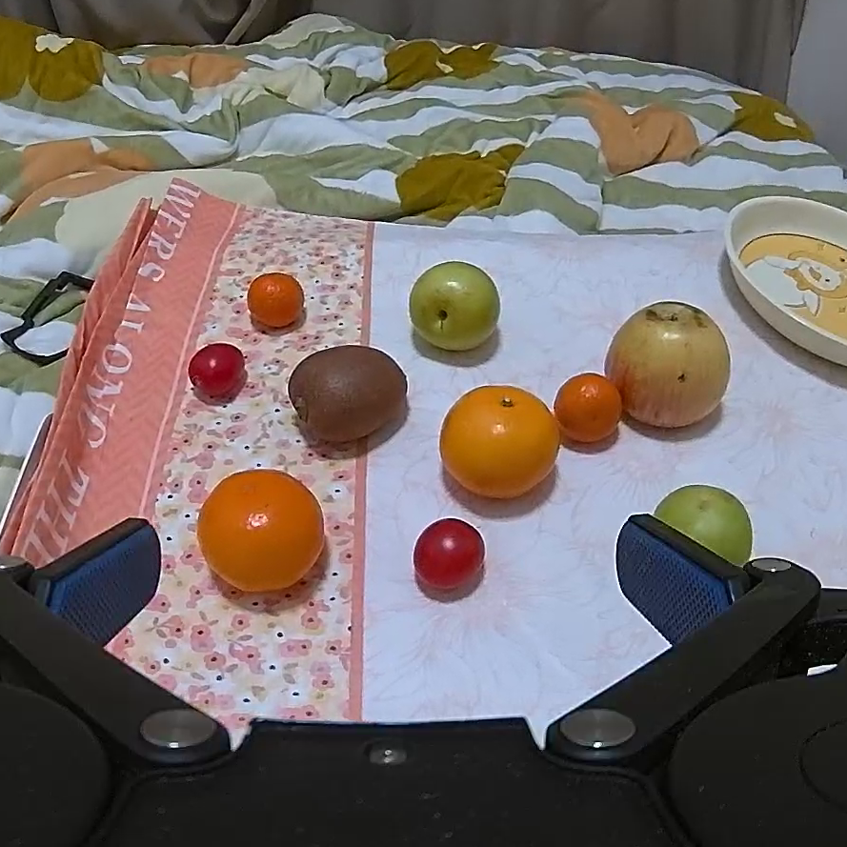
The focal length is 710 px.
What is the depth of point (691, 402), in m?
0.360
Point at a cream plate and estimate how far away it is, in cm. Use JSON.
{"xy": [829, 280], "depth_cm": 48.7}
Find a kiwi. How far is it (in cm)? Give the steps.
Pixel: (348, 392)
Opposite edges: (295, 409), (403, 373)
Span in pixels = sqrt((403 - 295)^2 + (409 - 373)^2) = 114 px
Physical span ≈ 6.1 cm
Distance from the camera = focal length * physical span / span in pixels = 710 * 6.1 / 114 = 38.0 cm
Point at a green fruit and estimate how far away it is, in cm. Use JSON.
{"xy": [702, 513], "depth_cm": 29.0}
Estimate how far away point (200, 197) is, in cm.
57.1
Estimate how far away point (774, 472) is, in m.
0.361
